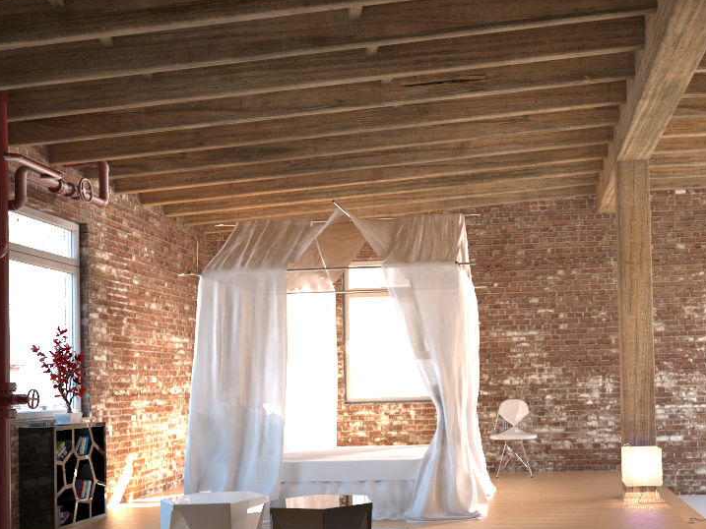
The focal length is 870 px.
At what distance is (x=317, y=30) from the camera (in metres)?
5.76

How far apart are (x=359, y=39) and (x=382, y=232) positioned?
2.46 m

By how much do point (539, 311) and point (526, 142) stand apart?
2797mm

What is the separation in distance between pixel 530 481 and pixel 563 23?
543 centimetres

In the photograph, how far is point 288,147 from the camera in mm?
8195

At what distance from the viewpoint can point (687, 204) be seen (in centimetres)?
1026

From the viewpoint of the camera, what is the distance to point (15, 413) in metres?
6.71

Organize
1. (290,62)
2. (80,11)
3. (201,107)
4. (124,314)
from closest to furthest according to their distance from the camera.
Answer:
(80,11) → (290,62) → (201,107) → (124,314)

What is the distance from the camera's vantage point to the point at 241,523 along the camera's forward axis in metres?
4.78

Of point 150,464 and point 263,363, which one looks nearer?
point 263,363

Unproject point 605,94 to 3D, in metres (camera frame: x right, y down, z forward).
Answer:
(2.05, -1.38, 7.08)

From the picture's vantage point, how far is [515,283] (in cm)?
1056

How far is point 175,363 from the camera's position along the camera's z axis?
10285 mm

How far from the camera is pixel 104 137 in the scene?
733cm

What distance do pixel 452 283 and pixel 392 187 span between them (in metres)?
2.80

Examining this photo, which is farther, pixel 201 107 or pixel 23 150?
pixel 23 150

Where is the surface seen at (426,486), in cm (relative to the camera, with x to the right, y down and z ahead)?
(59, 179, 687)

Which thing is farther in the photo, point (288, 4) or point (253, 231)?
point (253, 231)

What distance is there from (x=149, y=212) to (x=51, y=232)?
1845mm

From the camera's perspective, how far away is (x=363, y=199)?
10.4m

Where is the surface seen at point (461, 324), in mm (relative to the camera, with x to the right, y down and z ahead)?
(897, 498, 7154)

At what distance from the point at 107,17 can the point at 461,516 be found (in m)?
4.33

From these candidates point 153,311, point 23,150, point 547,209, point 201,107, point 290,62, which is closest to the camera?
point 290,62
